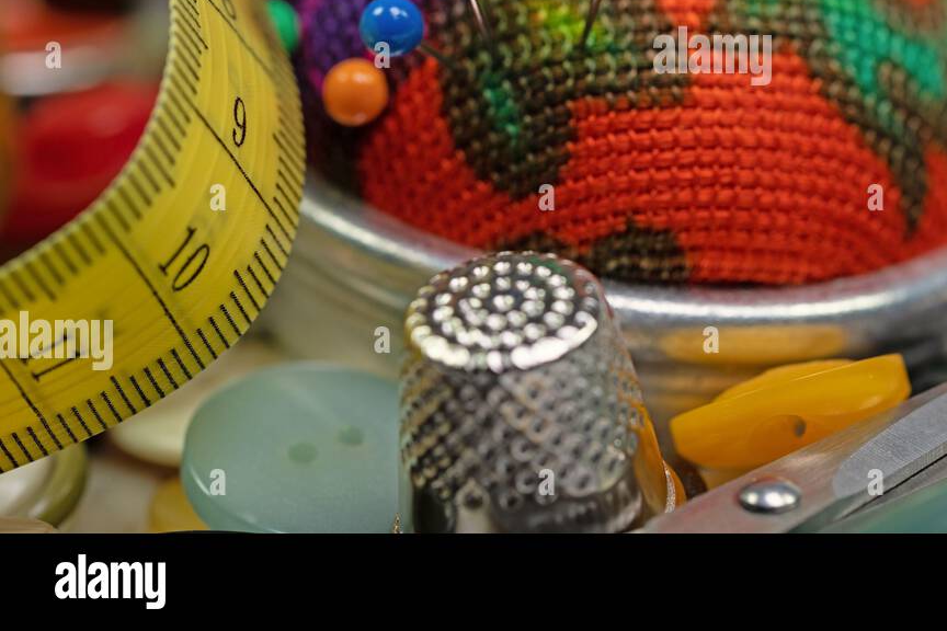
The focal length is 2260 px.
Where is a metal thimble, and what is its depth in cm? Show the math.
Pixel: (526, 398)
Opposite edges: (452, 270), (606, 531)
Size in pixels = √((606 - 452)² + (531 - 270)²) = 303 px
Physical size ≈ 1.9 cm
Distance from the camera = focal length · physical size / size in pixels = 2260 · 1.9 / 303 = 14.2 cm
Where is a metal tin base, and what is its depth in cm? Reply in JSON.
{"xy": [670, 321], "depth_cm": 16.0}
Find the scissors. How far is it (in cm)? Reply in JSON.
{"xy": [934, 439], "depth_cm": 15.4}
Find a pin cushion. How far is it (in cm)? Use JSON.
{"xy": [688, 123], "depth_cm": 16.3}
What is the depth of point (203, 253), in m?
0.149
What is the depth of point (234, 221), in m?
0.152
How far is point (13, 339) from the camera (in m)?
0.144
